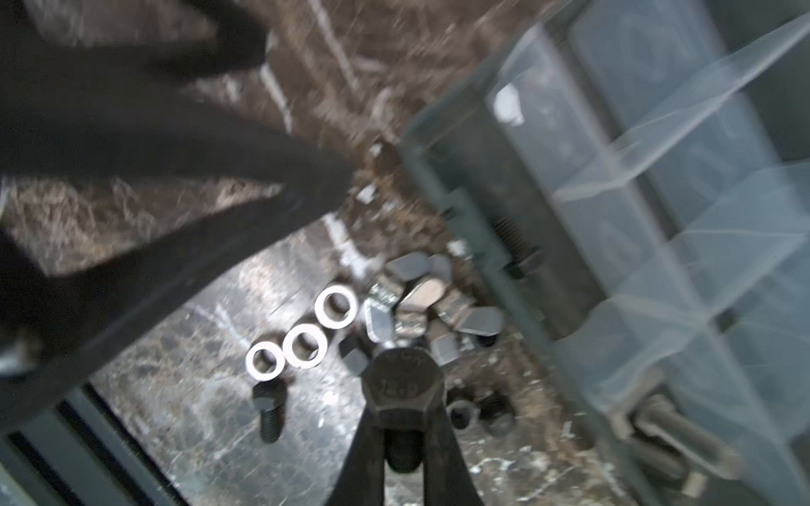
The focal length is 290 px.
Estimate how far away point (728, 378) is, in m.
0.138
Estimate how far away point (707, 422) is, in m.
0.178
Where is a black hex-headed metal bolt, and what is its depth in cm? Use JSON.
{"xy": [268, 391], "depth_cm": 16.1}
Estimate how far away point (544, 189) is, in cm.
18.0
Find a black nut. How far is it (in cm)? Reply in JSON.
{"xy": [499, 420], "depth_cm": 16.5}
